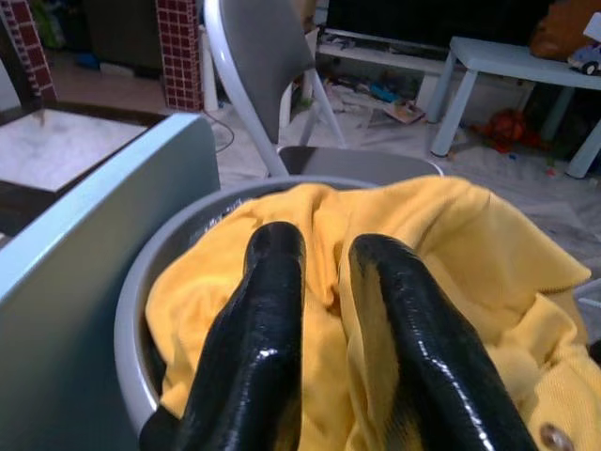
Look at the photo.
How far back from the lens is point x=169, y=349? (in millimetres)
253
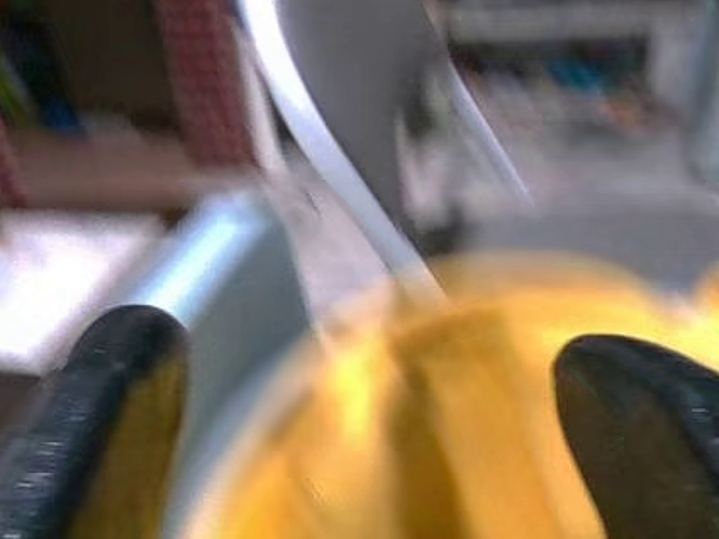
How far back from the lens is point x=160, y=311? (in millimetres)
96
